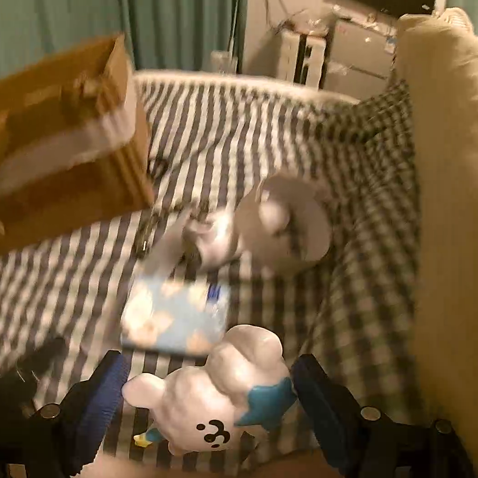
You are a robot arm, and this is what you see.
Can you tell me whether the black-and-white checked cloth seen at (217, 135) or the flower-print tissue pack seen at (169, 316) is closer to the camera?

That would be the flower-print tissue pack.

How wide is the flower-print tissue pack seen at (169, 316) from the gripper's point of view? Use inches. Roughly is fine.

3 in

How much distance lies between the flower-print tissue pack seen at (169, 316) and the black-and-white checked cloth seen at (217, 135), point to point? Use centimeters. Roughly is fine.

About 25 cm apart.

